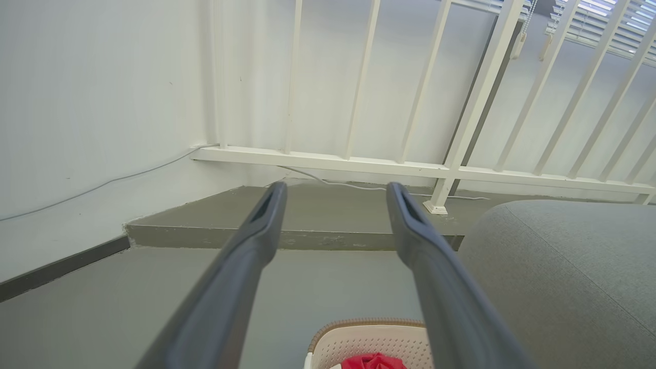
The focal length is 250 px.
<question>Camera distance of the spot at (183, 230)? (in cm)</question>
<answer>69.5</answer>
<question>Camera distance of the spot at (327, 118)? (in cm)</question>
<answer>100.3</answer>
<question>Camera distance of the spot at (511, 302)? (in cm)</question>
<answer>47.7</answer>
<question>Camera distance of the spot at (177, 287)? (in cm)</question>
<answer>60.8</answer>
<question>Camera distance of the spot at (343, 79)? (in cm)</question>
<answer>94.0</answer>
